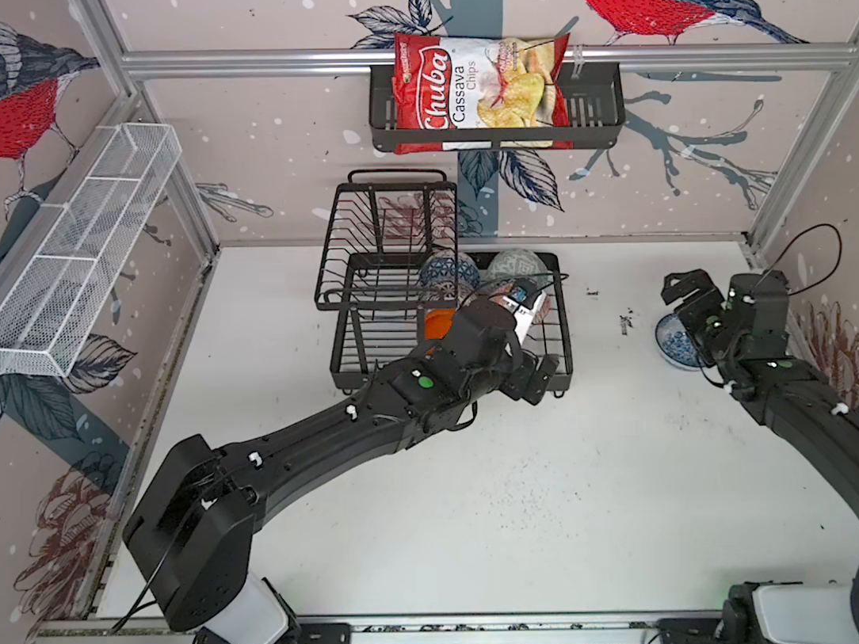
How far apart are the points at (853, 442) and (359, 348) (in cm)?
64.0
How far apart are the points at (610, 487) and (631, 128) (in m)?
0.659
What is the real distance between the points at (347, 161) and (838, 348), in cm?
98.0
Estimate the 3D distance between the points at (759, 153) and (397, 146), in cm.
72.0
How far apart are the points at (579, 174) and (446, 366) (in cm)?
70.5
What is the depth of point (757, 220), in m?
1.250
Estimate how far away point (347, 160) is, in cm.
114.6
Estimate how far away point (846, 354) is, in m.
1.009
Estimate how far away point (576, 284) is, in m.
1.173
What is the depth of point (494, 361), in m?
0.637
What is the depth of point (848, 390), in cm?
100.9
